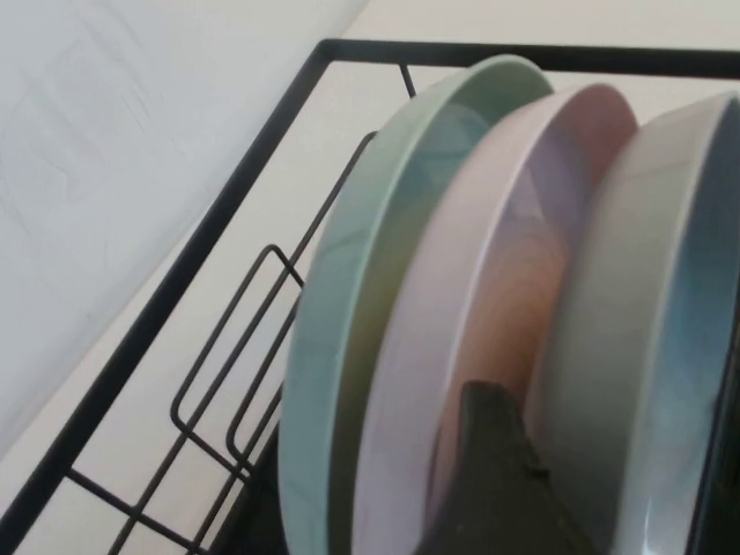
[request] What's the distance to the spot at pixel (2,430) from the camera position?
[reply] 471 millimeters.
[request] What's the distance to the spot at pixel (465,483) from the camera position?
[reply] 81 millimeters.
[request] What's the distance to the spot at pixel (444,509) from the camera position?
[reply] 75 millimeters.
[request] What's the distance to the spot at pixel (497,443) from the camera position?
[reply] 91 millimeters.
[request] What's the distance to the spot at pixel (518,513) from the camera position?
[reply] 74 millimeters.
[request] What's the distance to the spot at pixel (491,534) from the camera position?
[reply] 69 millimeters.
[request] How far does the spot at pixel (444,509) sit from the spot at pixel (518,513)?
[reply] 8 millimeters.
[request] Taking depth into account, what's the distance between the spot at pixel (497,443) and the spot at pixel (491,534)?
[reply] 23 millimeters.
